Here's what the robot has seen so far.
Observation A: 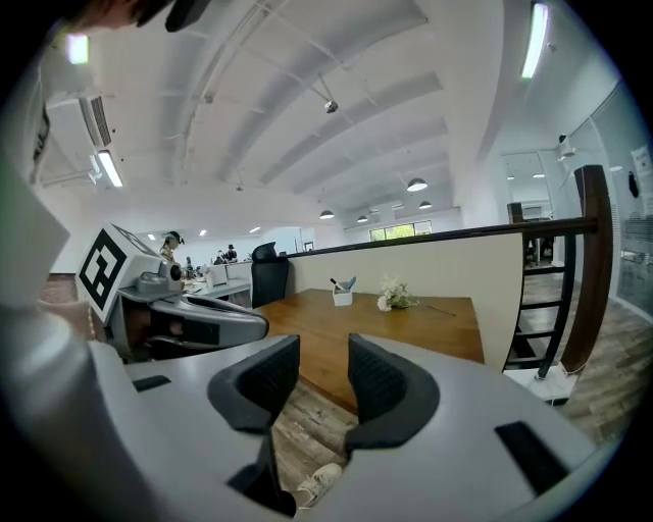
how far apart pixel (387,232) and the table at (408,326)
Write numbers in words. five hundred ninety-three centimetres
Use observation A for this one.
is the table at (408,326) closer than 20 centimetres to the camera nope
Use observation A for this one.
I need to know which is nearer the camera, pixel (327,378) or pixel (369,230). pixel (327,378)
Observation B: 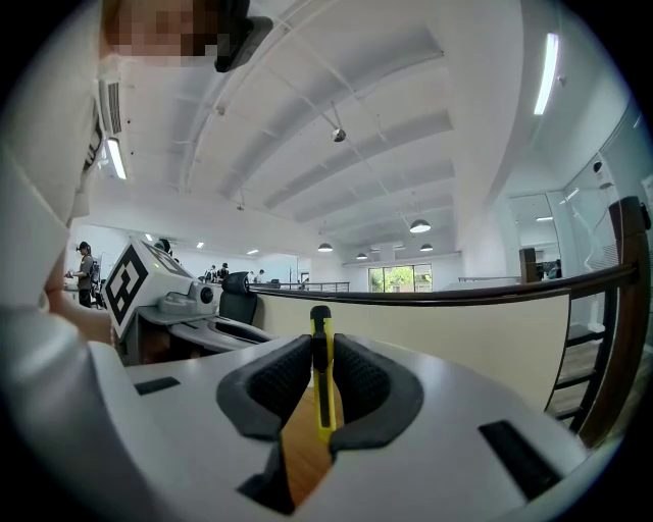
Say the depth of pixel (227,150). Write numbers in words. two hundred thirty-seven centimetres
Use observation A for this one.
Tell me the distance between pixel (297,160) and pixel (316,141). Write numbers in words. seventy-seven centimetres
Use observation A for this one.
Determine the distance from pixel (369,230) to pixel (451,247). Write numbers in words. five hundred seventy-eight centimetres
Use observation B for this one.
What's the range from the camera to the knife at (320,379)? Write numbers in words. ten centimetres
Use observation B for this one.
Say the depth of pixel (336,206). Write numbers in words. four hundred eighty centimetres
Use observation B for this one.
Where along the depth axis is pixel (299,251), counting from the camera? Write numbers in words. five hundred fifty-three centimetres
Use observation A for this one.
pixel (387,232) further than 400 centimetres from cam yep
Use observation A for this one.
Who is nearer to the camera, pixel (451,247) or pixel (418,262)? pixel (451,247)
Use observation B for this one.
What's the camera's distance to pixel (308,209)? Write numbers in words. five hundred eleven centimetres
